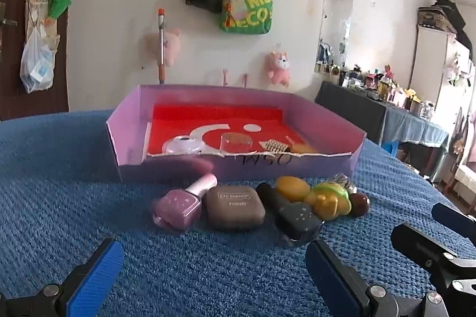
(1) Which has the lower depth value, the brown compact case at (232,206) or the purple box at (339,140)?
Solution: The brown compact case
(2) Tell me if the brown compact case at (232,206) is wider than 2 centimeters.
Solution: Yep
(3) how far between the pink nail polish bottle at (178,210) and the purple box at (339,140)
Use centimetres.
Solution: About 27.2 centimeters
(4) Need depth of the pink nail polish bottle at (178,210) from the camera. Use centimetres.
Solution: About 18.0 centimeters
